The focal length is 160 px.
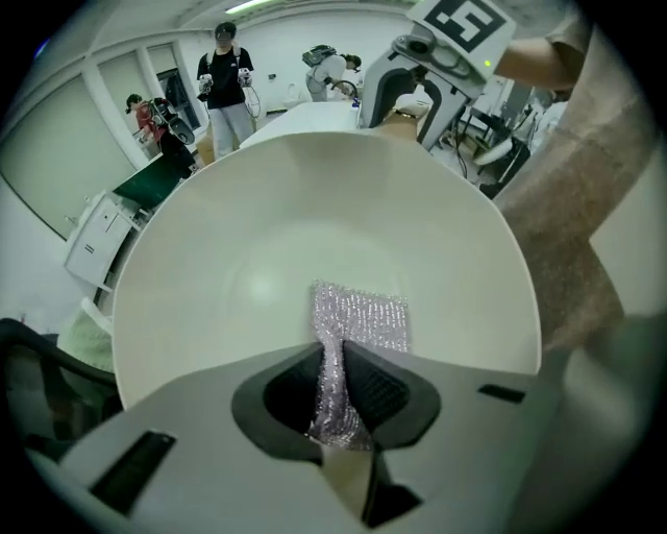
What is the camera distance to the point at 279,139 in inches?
5.59

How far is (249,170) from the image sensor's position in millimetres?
155

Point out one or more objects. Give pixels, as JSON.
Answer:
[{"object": "pan", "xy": [260, 240]}]

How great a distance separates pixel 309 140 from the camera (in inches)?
5.64

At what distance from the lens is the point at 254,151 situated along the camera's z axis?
15.0cm

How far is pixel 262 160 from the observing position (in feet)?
0.500
